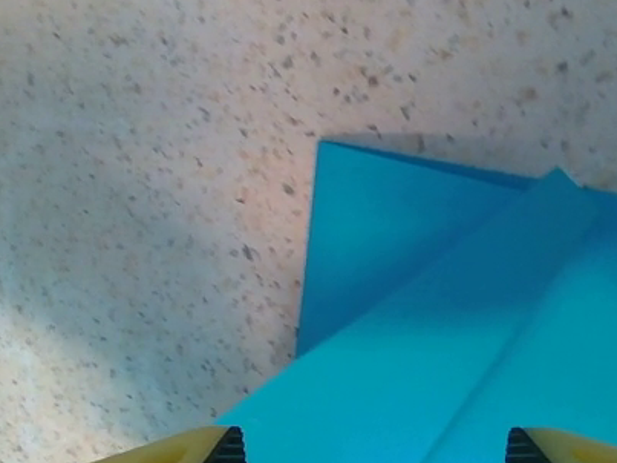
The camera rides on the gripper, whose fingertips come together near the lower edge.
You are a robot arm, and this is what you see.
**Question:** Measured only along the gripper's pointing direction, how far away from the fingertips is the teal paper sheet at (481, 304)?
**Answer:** 0.049 m.

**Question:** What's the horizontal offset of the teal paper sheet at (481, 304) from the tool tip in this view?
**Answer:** Right: 0.025 m.

